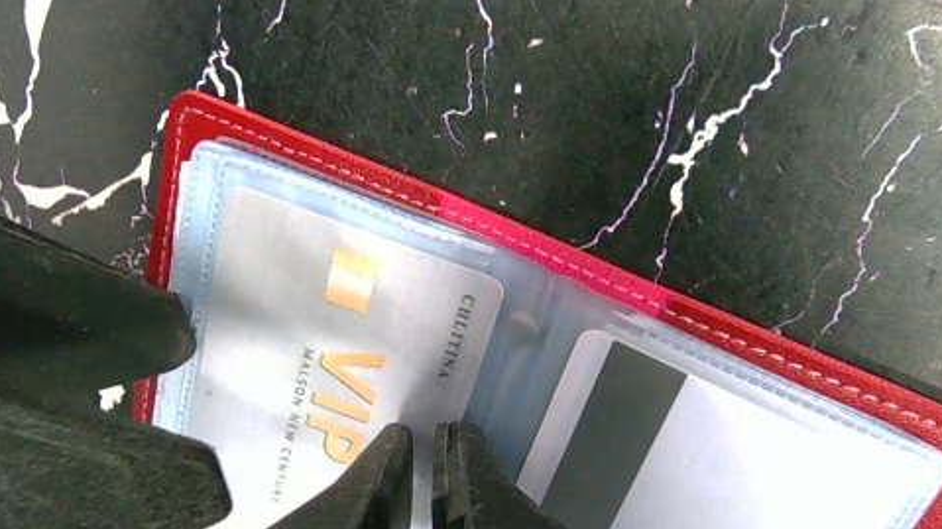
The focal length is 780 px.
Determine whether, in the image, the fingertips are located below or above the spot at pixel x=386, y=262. below
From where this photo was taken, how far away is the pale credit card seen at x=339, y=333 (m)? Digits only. 0.149
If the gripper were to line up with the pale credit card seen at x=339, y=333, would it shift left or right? left
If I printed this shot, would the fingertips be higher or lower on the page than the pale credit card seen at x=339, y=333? lower
